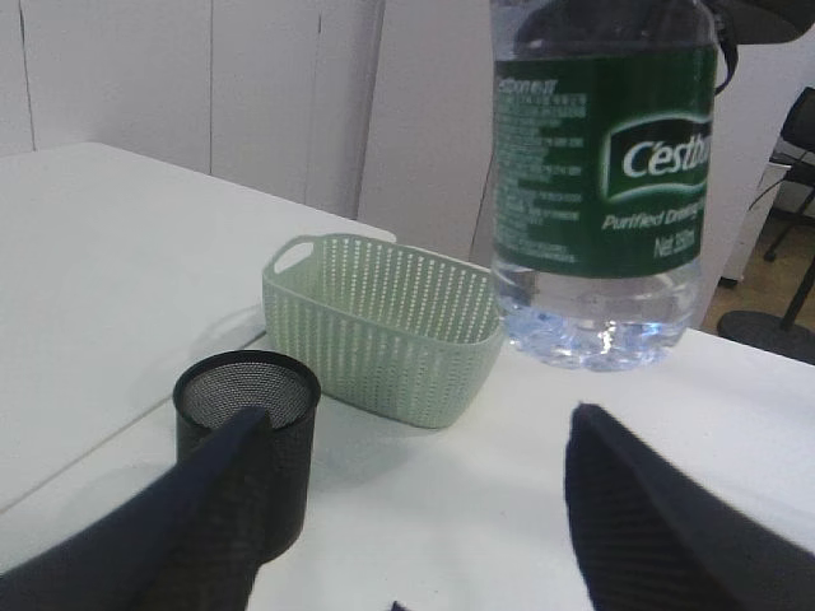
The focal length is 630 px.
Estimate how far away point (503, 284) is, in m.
0.19
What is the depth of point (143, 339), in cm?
57.1
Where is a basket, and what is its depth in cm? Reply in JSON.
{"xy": [381, 325], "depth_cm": 47.3}
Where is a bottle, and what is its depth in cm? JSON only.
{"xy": [599, 190], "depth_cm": 15.5}
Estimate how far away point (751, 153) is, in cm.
156.3
